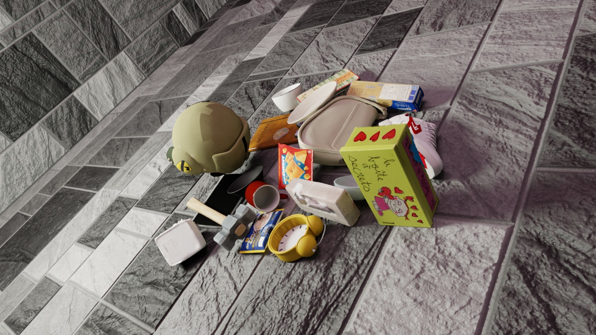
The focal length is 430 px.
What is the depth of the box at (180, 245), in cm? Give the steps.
Edge pixels: (161, 254), (199, 229)
Physical size ≈ 12.8 cm
Size in pixels = √((199 - 161)² + (254 - 229)²) = 45 px
Distance = focal length × physical size / size in pixels = 430 × 12.8 / 45 = 122.3 cm
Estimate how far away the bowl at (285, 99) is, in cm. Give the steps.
Edge pixels: (272, 101), (301, 84)
Physical size ≈ 11.8 cm
Size in pixels = √((301 - 272)² + (101 - 84)²) = 34 px
Distance = focal length × physical size / size in pixels = 430 × 11.8 / 34 = 149.2 cm
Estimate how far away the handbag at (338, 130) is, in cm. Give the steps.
Edge pixels: (369, 99), (314, 163)
Physical size ≈ 23.4 cm
Size in pixels = √((369 - 314)² + (163 - 99)²) = 84 px
Distance = focal length × physical size / size in pixels = 430 × 23.4 / 84 = 119.8 cm
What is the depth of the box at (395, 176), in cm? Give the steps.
Edge pixels: (370, 126), (413, 227)
Physical size ≈ 21.8 cm
Size in pixels = √((413 - 370)² + (227 - 126)²) = 110 px
Distance = focal length × physical size / size in pixels = 430 × 21.8 / 110 = 85.2 cm
